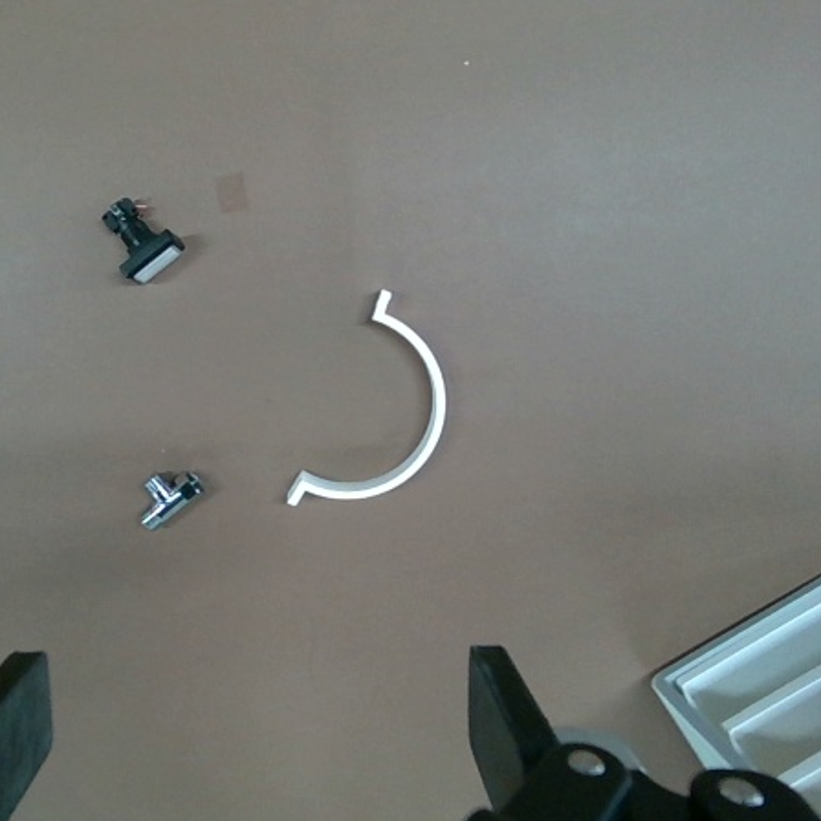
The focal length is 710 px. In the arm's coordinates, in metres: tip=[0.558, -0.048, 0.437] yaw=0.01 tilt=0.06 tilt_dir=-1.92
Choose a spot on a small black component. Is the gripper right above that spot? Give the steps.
Small black component: at (153, 250)
Going straight down, the gripper lands at: (306, 397)
Offset right in the picture ~ -0.119 m
Offset up in the picture ~ 0.123 m
Picture right, in the arm's axes = (cos(yaw), sin(yaw)) = (cos(0.01), sin(0.01)) = (1.000, 0.010)
Picture up, in the arm's axes = (-sin(yaw), cos(yaw)) = (-0.010, 1.000)
Move = offset right * picture right + offset up * picture up = -0.119 * (1.000, 0.010) + 0.123 * (-0.010, 1.000) = (-0.120, 0.122) m
Target = tip + move = (0.558, -0.048) + (-0.120, 0.122) = (0.438, 0.074) m
Length of the move = sqrt((-0.120)**2 + 0.122**2) = 0.171 m
Lined up (within 0.02 m)? 0.171 >= 0.02, so no
